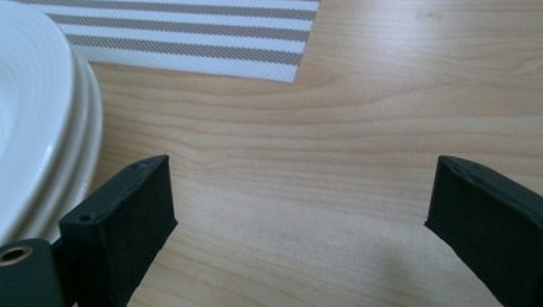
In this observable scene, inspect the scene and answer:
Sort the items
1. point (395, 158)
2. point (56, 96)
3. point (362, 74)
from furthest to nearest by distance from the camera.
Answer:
1. point (362, 74)
2. point (395, 158)
3. point (56, 96)

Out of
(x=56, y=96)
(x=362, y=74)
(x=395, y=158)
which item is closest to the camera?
(x=56, y=96)

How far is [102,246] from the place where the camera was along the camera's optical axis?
2.41 inches

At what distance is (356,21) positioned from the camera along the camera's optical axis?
0.20m

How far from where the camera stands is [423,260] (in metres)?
0.12

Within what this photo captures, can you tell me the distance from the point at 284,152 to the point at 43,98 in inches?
4.08

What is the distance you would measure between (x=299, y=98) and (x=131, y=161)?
0.318 feet

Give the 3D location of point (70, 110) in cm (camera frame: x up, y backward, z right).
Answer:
(1.6, -11.4, -7.5)

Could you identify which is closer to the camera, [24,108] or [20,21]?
[24,108]

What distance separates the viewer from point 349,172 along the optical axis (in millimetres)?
143

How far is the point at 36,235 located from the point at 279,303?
86mm

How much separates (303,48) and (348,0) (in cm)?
5.8

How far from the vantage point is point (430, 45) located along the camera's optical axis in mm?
181

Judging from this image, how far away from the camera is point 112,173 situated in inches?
6.28

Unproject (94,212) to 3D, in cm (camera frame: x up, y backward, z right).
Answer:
(-1.2, -6.3, -3.6)

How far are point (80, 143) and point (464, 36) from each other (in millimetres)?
211

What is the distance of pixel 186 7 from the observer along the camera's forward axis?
234 mm

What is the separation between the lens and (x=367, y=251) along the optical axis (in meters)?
0.12

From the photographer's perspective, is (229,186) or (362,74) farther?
(362,74)

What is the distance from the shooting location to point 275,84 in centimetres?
17.9

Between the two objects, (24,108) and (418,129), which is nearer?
(24,108)

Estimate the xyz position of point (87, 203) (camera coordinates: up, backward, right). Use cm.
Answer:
(-1.1, -6.7, -4.0)

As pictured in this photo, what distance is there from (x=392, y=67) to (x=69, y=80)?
0.16 meters
